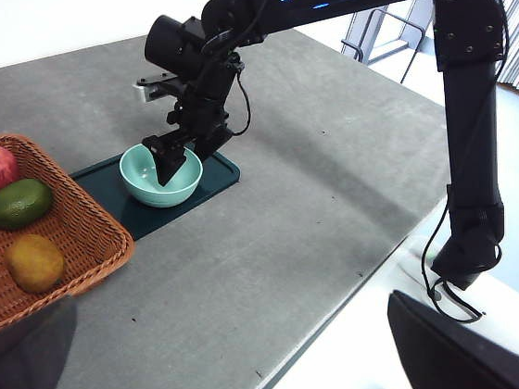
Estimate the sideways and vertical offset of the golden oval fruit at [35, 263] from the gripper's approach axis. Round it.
left: 22 centimetres, down: 16 centimetres
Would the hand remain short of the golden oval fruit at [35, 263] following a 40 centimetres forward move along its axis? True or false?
false
